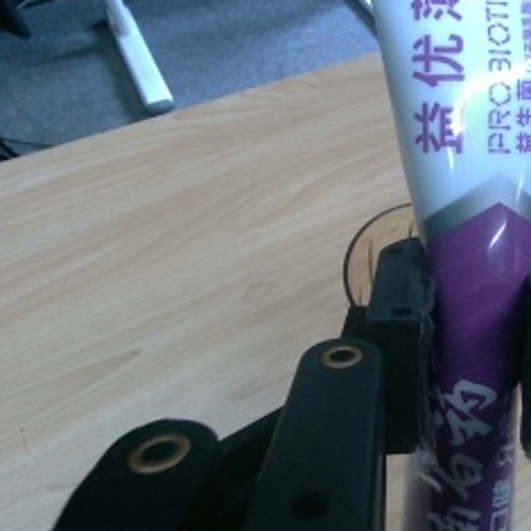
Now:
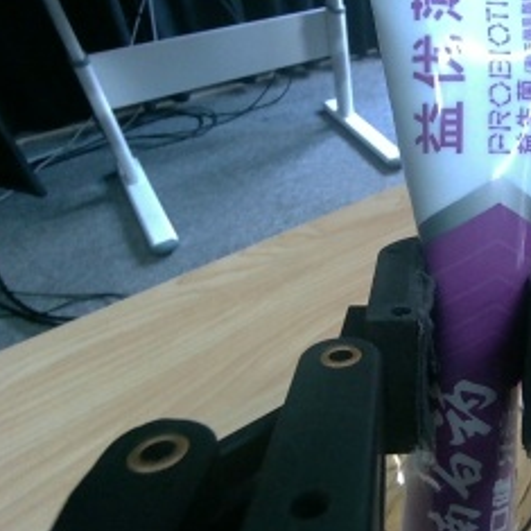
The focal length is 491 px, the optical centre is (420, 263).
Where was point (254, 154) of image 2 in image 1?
[255, 17]
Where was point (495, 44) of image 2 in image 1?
moved
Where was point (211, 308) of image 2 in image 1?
[209, 144]
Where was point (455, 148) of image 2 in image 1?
moved
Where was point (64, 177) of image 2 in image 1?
[49, 20]
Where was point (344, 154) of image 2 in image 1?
[352, 27]
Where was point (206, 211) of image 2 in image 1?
[203, 74]
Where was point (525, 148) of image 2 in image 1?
moved
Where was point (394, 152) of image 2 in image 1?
hidden
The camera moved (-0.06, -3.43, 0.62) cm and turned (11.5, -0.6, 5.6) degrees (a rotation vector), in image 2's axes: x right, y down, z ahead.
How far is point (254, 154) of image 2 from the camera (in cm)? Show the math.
In image 1: (255, 17)
Lens distortion: small
With the camera's turn undone = (255, 17) rotated by (-11.5, 0.6, -5.6) degrees = (255, 146)
Parallax in y = 146 − 154 = -8 px, too small to triangulate
Depth ≈ 168.5 cm
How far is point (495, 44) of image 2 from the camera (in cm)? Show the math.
In image 1: it moved, so can't triangulate
Depth ≈ 8.0 cm
